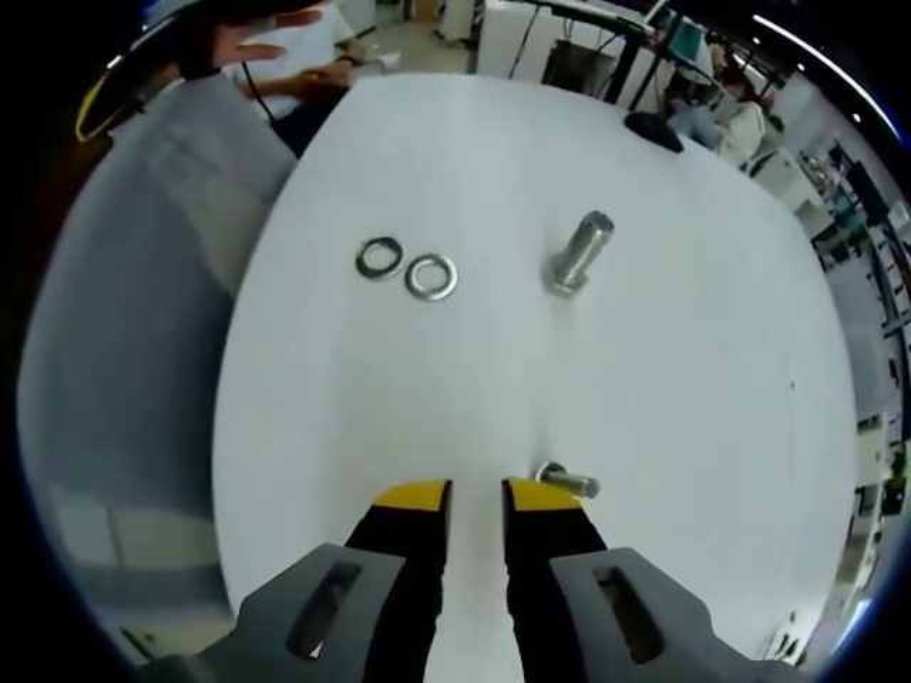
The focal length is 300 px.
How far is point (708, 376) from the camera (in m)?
0.193
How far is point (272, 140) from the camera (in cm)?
19.9
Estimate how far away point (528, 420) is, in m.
0.171
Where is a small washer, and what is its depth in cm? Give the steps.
Location: (432, 259)
Edges: (406, 277), (457, 277)
Size in the image = 457 - 406 = 51 px
Physical size ≈ 3.4 cm
Distance from the camera = focal length * physical size / size in the image = 300 * 3.4 / 51 = 20.0 cm
